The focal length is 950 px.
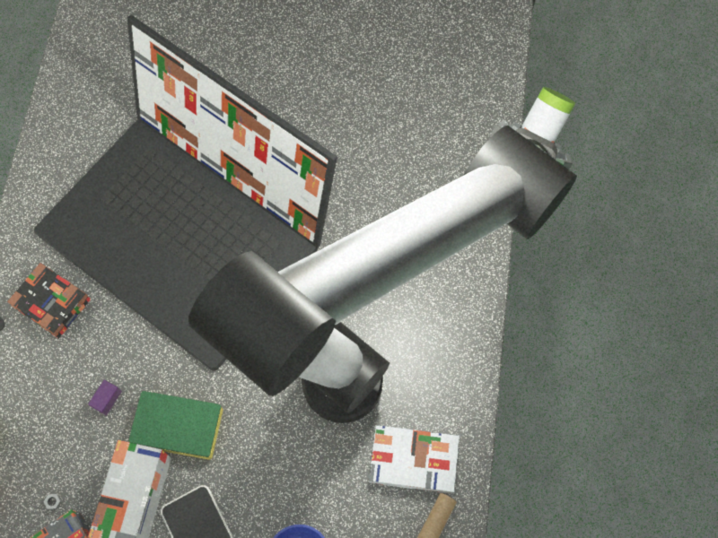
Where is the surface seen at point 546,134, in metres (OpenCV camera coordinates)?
(0.254, -0.182, 1.285)

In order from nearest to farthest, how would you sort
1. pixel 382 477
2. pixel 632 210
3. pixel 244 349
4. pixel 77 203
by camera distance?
pixel 244 349, pixel 382 477, pixel 77 203, pixel 632 210

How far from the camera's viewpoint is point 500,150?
1.012 metres

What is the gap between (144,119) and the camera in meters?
1.468

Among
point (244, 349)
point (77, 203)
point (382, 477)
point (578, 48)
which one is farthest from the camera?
point (578, 48)

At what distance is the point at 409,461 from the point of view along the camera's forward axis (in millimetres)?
1290

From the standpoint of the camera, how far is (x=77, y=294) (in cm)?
136.6

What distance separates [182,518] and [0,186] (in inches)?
52.59

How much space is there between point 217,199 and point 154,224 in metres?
0.101

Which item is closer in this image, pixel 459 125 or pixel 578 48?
pixel 459 125

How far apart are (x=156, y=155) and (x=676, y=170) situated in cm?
140.6

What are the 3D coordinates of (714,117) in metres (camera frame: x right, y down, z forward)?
(0.899, -0.384, 2.392)

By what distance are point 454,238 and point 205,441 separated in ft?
1.773

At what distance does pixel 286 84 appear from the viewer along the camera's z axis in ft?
4.987

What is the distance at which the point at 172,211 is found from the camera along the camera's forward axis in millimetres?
1429

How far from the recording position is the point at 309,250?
4.621 ft

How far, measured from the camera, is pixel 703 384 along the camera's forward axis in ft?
7.065

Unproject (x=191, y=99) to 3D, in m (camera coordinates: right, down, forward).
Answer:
(-0.237, -0.240, 1.339)

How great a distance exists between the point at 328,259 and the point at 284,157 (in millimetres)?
468

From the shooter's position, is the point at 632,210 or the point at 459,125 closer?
the point at 459,125

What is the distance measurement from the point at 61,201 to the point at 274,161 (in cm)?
35.6

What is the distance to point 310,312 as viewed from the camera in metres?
0.795
